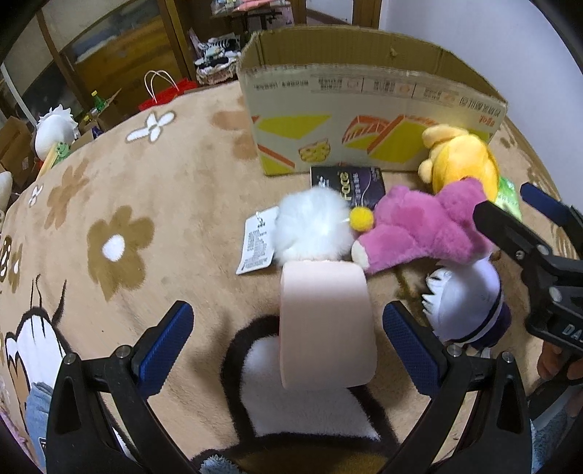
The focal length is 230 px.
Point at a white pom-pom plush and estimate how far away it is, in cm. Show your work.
Pixel: (312, 226)
Edges: (275, 228), (348, 221)
Span in the image = √((348 - 275)² + (228 - 221)²) = 73 px
Physical span ≈ 4.6 cm
Depth = focal length × physical span / span in the image = 230 × 4.6 / 73 = 14.5 cm
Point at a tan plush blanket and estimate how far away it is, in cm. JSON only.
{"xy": [134, 226], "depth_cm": 20.3}
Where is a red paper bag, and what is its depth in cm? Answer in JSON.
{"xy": [179, 88], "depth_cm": 61.9}
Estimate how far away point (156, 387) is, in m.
0.06
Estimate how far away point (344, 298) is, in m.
0.12
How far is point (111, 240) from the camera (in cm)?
19.7
